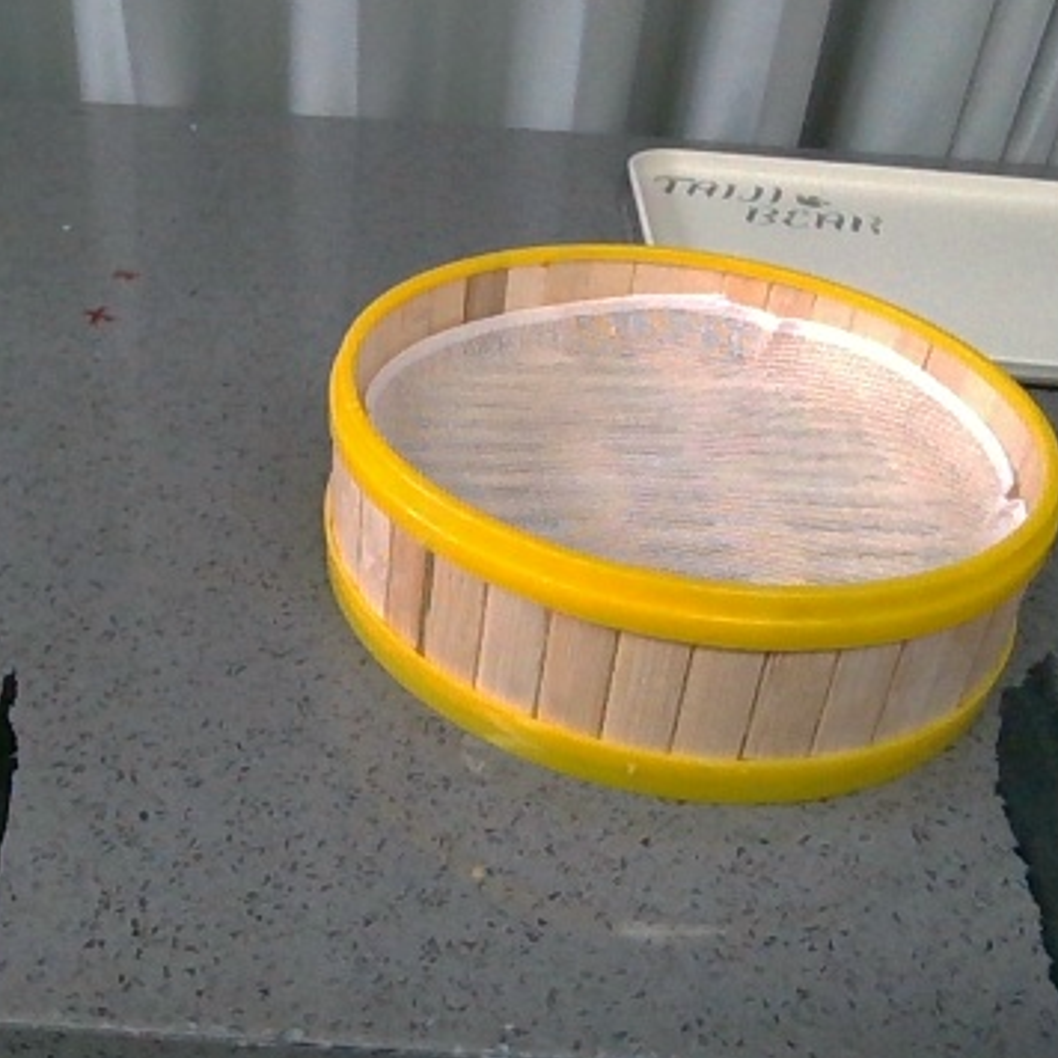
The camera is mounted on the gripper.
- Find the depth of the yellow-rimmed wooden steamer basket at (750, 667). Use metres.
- 0.277 metres
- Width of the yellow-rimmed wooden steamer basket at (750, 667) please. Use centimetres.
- 18.1 centimetres
